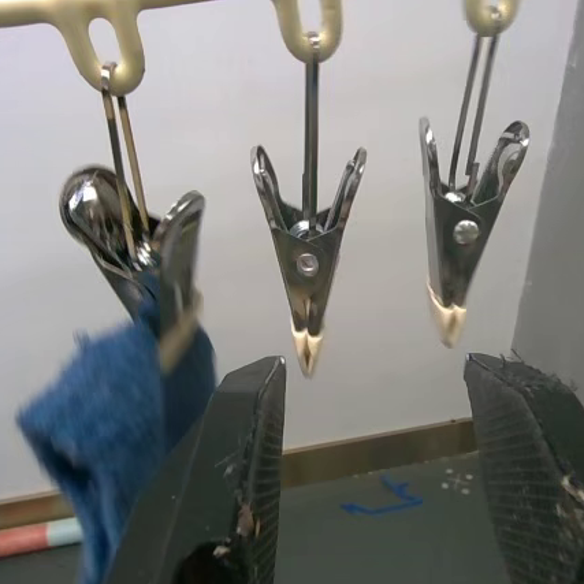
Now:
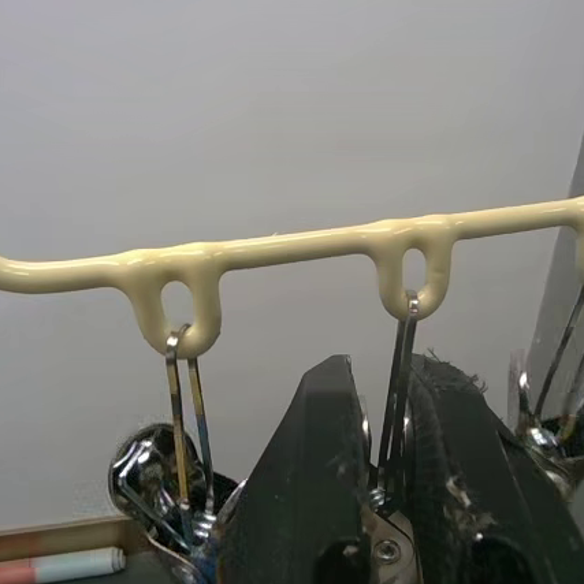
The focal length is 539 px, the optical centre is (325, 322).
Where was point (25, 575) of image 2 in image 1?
[37, 539]
